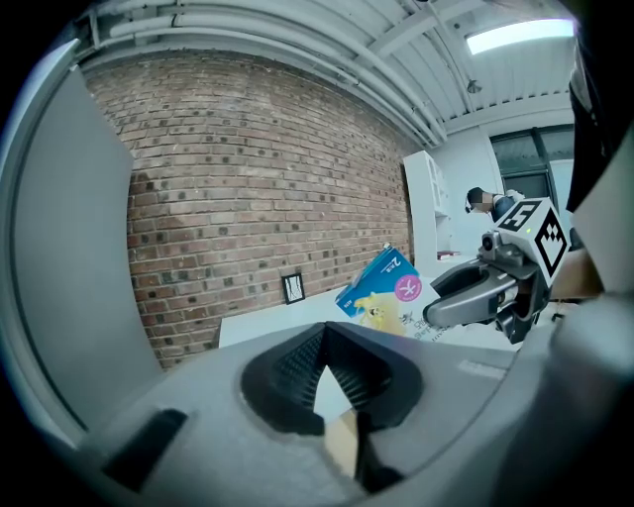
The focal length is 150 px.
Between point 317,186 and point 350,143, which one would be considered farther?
point 350,143

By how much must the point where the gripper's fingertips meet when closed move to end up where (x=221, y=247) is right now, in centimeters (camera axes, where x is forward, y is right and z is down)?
(49.6, -46.3, -7.5)

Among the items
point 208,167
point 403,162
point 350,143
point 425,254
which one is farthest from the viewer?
point 403,162

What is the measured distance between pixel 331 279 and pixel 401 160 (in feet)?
5.394

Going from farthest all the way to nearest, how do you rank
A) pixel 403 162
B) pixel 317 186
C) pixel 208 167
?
pixel 403 162 > pixel 317 186 > pixel 208 167

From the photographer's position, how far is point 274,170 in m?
0.728

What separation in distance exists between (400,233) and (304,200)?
1092mm

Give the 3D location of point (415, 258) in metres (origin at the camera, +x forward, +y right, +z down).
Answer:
(1.473, 1.030, 0.078)

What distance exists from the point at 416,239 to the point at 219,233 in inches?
67.09

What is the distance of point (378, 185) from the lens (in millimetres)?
1223

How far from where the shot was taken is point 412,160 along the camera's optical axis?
1311mm

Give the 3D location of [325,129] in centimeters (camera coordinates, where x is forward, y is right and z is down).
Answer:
(89.8, 3.0, -88.6)

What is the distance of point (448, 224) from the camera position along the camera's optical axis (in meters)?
1.660

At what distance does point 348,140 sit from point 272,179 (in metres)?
0.753

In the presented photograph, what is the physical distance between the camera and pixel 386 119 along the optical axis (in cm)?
138.9

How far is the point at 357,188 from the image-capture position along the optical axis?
1065 mm

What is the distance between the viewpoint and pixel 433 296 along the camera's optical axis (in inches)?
5.32

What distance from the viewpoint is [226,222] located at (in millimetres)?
614

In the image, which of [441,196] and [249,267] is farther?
[441,196]

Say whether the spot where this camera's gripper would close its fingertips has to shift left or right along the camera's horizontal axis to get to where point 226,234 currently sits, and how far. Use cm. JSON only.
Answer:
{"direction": "left", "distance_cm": 44.4}

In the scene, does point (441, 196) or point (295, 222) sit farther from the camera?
point (441, 196)

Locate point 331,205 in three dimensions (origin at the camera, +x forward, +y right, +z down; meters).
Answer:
(0.937, 0.065, -0.300)

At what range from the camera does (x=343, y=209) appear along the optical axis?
3.255ft

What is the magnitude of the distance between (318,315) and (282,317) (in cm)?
16.0

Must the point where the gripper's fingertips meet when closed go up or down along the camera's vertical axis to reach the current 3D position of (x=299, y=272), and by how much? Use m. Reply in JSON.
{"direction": "down", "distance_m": 0.064}

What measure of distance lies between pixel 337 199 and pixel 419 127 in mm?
1923

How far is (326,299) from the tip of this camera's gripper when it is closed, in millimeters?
716
